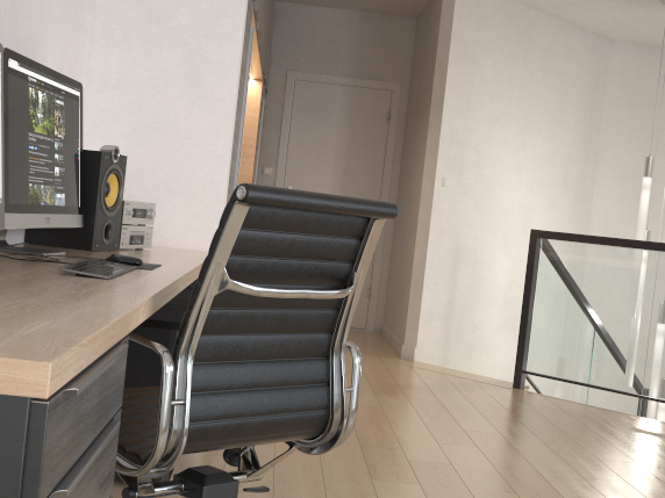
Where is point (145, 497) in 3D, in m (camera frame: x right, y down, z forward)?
(-0.39, 0.52, 2.15)

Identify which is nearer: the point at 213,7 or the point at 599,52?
the point at 213,7

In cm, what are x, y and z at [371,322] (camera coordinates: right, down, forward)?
(33, 62, 881)

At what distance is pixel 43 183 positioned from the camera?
290cm

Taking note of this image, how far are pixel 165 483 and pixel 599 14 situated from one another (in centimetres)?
655

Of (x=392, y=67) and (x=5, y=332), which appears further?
(x=392, y=67)

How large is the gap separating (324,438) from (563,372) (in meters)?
4.17

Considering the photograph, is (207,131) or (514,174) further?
(514,174)

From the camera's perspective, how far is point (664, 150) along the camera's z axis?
8883mm

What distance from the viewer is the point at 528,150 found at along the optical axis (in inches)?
317

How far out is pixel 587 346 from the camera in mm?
6168

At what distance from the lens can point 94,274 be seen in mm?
2336

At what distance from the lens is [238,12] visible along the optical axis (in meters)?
4.13

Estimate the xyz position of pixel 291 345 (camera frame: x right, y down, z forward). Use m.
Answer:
(-0.09, 0.21, 2.25)

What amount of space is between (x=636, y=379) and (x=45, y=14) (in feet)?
13.2

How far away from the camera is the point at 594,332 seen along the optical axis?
614cm

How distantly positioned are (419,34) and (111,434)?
7.24 metres

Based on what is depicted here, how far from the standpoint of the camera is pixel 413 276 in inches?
287

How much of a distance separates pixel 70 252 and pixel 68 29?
97cm

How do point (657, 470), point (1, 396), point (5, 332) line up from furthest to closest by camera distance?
point (657, 470) > point (5, 332) > point (1, 396)

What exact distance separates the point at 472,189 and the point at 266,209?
564cm

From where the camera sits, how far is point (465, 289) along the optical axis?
7603 millimetres

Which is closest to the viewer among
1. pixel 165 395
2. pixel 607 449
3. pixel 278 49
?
pixel 165 395
